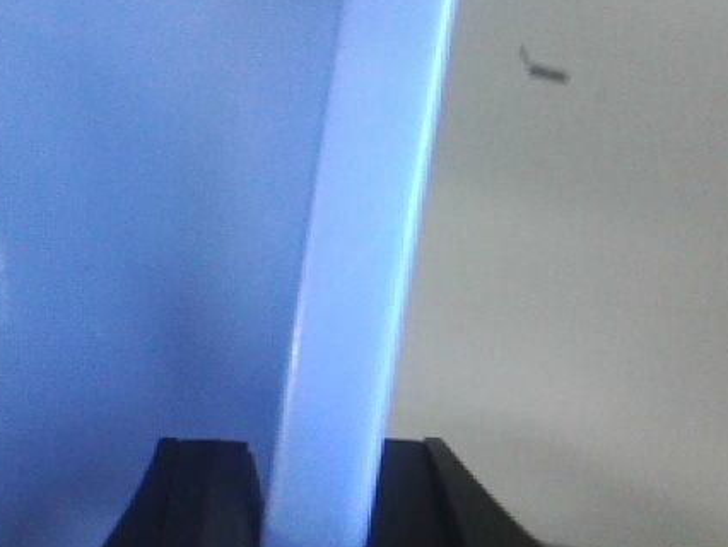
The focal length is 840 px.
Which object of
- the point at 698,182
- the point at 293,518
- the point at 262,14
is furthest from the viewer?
the point at 698,182

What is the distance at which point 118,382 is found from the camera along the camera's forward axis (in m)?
0.17

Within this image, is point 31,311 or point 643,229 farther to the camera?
point 643,229

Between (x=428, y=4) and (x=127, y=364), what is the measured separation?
10.3 cm

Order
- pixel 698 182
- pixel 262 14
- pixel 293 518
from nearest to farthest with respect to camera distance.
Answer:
pixel 293 518 → pixel 262 14 → pixel 698 182

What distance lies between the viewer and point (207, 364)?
17.4cm

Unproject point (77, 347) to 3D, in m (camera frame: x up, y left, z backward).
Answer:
(-0.015, 0.059, -0.172)

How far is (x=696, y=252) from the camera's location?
98.6cm

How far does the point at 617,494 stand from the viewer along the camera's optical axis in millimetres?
1043

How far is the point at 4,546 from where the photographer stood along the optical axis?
16.5 centimetres

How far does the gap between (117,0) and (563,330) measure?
877mm

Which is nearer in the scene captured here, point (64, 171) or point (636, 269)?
point (64, 171)

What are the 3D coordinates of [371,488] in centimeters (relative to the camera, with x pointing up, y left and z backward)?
(-2.4, -0.1, -9.3)

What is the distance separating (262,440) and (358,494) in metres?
0.08

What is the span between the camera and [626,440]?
3.396 ft

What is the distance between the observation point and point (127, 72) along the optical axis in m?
0.17

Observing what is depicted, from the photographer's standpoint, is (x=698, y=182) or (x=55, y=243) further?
(x=698, y=182)

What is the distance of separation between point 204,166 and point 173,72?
20mm

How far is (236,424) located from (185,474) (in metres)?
0.08

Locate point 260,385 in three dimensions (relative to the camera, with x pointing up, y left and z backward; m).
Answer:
(-0.023, 0.021, -0.174)

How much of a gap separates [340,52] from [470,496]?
5.4 centimetres

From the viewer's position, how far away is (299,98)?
0.17 meters

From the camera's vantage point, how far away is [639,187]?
991 millimetres
